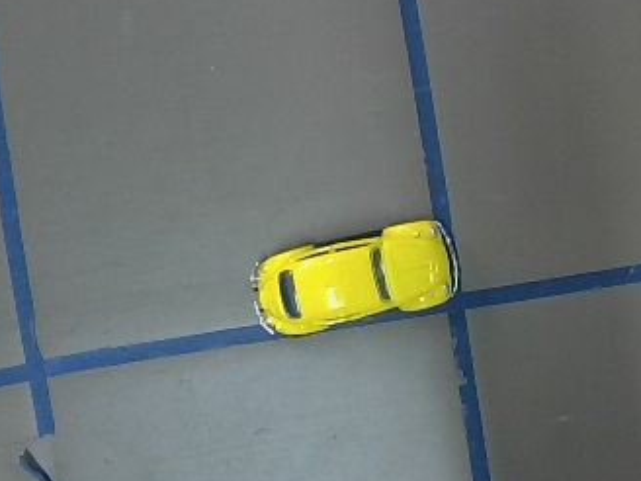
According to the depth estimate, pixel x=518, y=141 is 0.500 m from the camera.
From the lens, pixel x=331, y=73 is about 0.510 m away.
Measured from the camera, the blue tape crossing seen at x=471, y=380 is 0.508 m away.
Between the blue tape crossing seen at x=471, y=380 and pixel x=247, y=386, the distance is 0.128 m.
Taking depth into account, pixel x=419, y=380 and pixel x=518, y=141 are 0.146 m apart.
